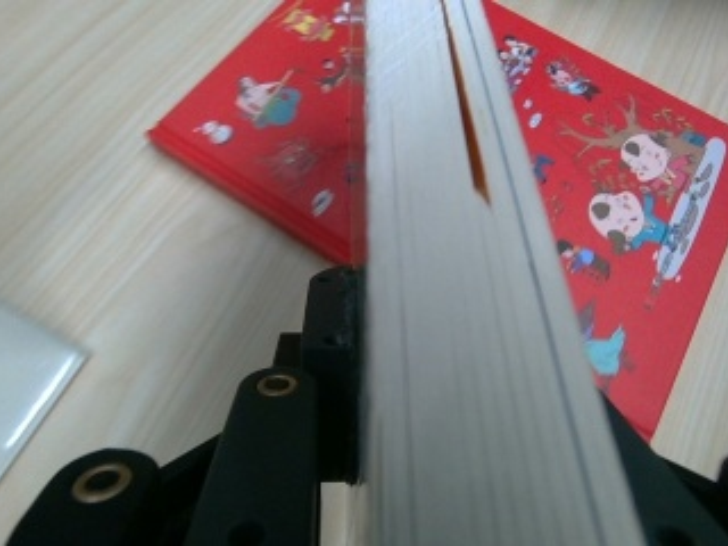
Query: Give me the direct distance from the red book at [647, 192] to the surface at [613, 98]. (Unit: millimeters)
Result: 54mm
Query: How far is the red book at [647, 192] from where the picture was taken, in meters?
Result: 0.233m
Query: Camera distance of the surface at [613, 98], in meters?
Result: 0.251m
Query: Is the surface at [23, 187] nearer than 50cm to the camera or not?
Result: Yep
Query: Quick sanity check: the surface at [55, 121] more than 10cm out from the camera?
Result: Yep
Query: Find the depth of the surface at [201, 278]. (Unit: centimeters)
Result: 20.8cm
